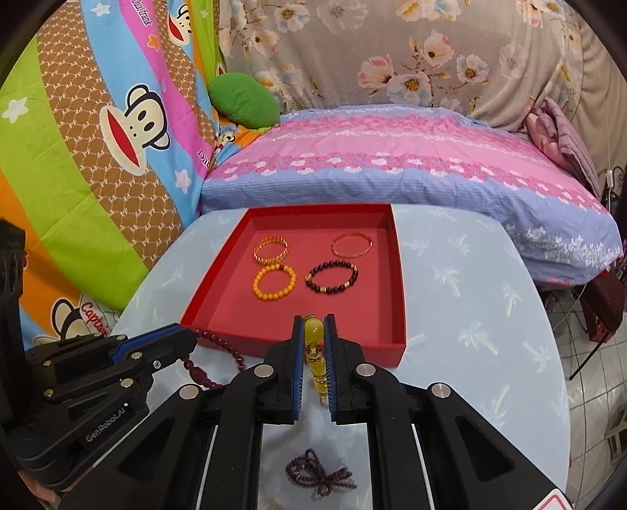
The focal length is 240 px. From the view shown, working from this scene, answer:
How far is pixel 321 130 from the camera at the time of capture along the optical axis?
78.3 cm

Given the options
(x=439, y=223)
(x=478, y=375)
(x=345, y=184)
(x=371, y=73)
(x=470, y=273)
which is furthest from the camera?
(x=371, y=73)

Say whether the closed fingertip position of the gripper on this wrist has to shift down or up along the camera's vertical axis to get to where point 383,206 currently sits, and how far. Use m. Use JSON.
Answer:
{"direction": "up", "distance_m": 0.125}

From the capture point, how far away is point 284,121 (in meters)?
0.972

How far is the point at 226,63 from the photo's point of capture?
75.5 centimetres

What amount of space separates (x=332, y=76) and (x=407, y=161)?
758 mm

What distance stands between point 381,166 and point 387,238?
22.3 cm

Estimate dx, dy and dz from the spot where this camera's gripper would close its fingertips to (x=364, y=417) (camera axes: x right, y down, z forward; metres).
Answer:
(0.015, 0.013, -0.063)

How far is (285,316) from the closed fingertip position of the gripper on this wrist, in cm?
16.8

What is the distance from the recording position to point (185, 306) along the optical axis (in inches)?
12.84

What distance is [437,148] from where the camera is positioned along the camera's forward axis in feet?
1.884

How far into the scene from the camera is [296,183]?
50.2 cm

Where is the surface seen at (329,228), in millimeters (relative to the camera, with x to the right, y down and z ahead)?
(25, -60, 404)

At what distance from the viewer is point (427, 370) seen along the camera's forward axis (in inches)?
8.40

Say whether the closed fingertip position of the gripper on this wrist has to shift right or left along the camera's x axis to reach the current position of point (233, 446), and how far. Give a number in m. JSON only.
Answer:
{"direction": "left", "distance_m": 0.021}

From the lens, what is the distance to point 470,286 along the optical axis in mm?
275

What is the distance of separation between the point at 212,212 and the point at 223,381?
0.423 meters

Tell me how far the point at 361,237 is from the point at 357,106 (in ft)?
3.092

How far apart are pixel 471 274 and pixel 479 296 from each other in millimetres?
39

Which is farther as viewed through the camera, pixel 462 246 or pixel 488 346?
pixel 462 246

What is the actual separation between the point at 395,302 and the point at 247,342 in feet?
0.555

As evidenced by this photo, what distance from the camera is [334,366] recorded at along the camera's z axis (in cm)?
8.3

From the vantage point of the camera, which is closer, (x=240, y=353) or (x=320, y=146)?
(x=240, y=353)

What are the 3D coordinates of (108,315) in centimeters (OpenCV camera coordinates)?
(-39.9, 9.9, 33.6)

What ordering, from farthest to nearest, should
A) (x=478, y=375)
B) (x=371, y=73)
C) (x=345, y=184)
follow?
(x=371, y=73) → (x=345, y=184) → (x=478, y=375)

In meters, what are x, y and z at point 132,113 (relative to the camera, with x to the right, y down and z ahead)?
(-0.393, -0.323, 0.335)

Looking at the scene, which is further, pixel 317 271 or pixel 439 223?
pixel 439 223
